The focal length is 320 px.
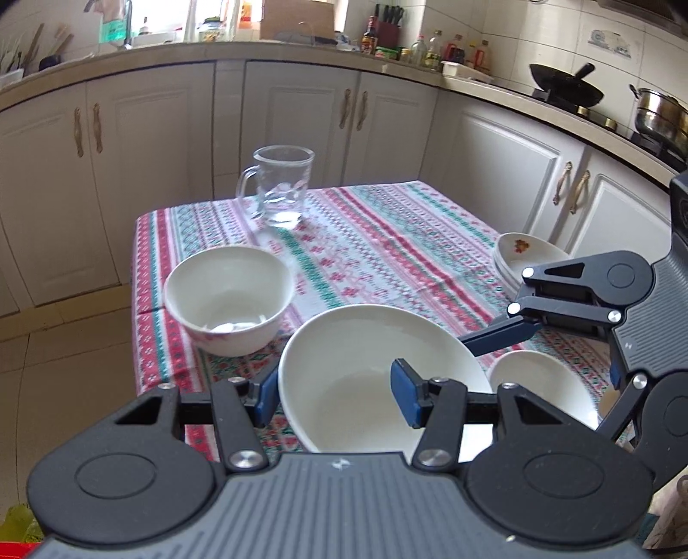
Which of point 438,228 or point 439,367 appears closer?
point 439,367

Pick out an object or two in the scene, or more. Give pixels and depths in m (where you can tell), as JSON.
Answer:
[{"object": "deeper white bowl", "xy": [230, 299], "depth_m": 0.292}, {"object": "clear glass mug", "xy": [279, 188]}, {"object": "wide white bowl", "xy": [379, 369], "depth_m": 0.177}]

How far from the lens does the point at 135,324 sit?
10.42 inches

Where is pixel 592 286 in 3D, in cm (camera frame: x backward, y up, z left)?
(-13.2, 0.2, -13.5)

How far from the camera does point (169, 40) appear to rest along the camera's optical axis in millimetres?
798

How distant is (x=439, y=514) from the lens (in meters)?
0.04

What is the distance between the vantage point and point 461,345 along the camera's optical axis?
16.7 cm

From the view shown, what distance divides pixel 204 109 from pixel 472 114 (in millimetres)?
886

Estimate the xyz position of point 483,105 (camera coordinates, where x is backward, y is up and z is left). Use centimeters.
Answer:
(-89.4, 63.7, -49.6)

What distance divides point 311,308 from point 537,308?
21.5cm

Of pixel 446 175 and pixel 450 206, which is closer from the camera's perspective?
pixel 450 206

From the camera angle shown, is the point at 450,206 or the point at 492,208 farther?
the point at 492,208

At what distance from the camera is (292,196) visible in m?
0.41

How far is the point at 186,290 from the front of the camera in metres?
0.26

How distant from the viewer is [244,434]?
6.8cm

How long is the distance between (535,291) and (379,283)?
211mm

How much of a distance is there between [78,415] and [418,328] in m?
0.97

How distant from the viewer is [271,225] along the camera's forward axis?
0.43 m
